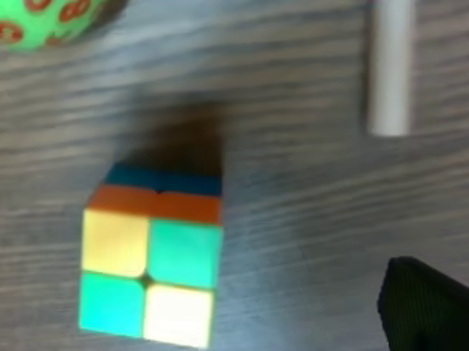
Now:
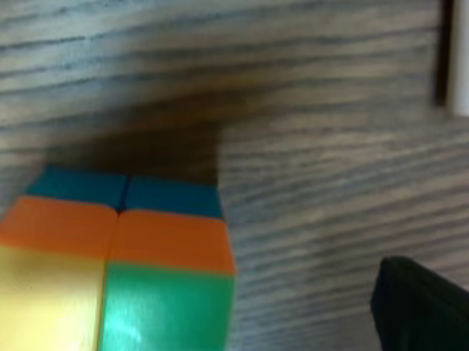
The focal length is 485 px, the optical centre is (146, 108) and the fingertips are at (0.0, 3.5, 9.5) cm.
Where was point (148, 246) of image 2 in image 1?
[173, 211]
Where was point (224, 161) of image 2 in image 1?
[226, 162]
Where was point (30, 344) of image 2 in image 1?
[111, 263]
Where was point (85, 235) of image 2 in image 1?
[139, 206]
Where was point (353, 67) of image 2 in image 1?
[308, 101]
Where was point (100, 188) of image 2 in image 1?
[148, 178]
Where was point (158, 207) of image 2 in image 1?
[180, 189]
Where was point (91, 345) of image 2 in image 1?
[143, 264]
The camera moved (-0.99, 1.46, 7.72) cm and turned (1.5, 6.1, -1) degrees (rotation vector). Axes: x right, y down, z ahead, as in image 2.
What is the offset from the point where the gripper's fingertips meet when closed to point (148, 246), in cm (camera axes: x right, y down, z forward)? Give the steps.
Match in image 1: (173, 211)
Lens distortion: small
Corrected for the turn = (173, 211) rotated by (-1.5, -6.1, 1) degrees = (119, 224)
Shift in x = 119 − 148 = -29 px
Pixels from centre = 119 − 146 = -27 px
Depth = (focal length × move right − pixels from centre × move ahead) ÷ shift = (485 × (-0.99) − (-27) × 7.72) ÷ (-29) = (-480.15 − (-208.44)) ÷ (-29) = -271.71 ÷ (-29) = 9.4 cm
Right of the camera = (x − centre x) × depth ÷ focal length = (148 − 146) × 9.4 ÷ 485 = 0.0 cm
Down from the camera = (y − centre y) × depth ÷ focal length = (246 − 108) × 9.4 ÷ 485 = 2.7 cm
Offset = (right, down, depth) − fingertips = (0.0, 2.7, 9.4) − (0.0, 3.5, 9.5) = (0.0, -0.8, -0.1) cm
Would the fingertips close on that exact spot? yes
